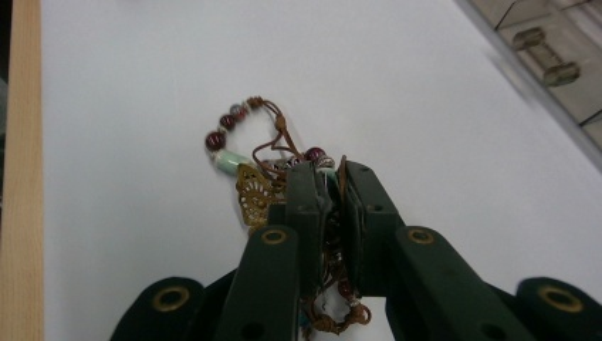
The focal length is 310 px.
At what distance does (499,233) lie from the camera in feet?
0.43

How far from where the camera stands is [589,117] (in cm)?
14.9

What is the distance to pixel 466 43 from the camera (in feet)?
0.59

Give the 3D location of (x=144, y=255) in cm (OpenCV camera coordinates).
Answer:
(-6.6, 3.6, 12.9)

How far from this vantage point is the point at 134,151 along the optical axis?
0.490 ft

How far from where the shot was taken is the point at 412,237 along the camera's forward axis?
0.07 meters

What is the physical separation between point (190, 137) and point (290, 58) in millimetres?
71

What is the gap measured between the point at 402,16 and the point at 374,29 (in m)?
0.02

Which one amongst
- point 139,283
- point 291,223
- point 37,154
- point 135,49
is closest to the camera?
point 291,223

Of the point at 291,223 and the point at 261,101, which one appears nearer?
the point at 291,223

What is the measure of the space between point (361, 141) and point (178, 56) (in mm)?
114

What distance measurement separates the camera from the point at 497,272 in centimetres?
12.5

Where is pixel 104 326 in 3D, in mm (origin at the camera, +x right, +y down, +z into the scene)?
(-76, 60, 118)

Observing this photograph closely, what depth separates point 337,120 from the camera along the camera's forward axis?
15.7 cm

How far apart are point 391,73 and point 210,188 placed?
114mm

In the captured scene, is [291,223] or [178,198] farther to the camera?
[178,198]

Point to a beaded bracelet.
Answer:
(264, 171)

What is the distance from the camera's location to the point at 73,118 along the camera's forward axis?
0.16 metres
